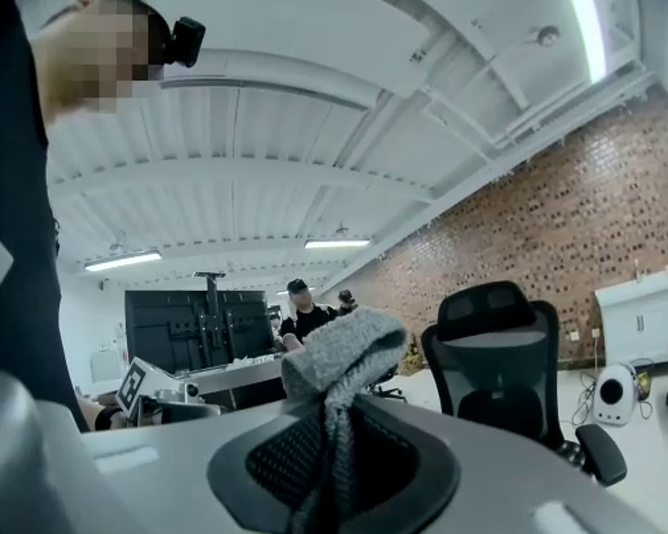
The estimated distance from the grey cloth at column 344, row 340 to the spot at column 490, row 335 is 77 cm.
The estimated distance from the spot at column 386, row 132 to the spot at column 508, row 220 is 183 cm.
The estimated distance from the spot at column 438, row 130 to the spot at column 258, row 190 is 217 cm.
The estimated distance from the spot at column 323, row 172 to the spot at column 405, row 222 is 197 cm.
